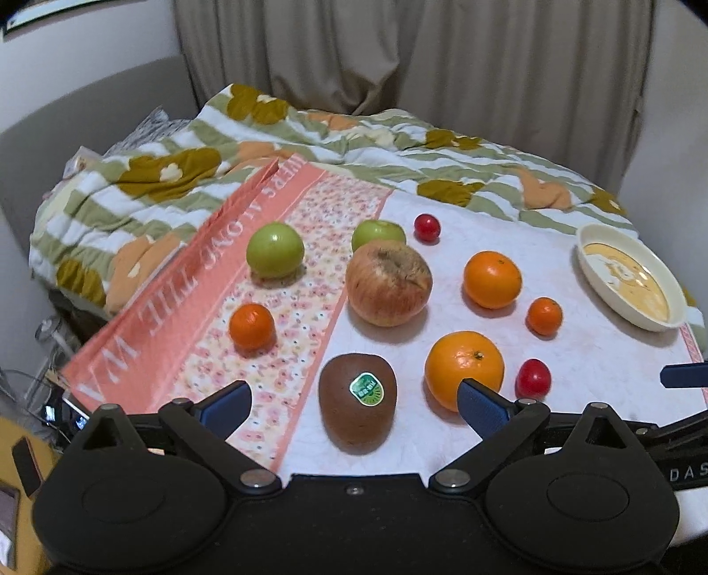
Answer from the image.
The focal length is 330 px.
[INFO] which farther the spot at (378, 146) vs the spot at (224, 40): spot at (224, 40)
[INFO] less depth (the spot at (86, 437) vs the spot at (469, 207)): spot at (86, 437)
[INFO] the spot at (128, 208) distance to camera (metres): 0.72
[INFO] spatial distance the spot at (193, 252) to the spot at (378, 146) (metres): 0.79
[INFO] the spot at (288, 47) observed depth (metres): 1.07
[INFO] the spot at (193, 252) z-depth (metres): 0.31
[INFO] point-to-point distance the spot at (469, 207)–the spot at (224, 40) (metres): 1.40
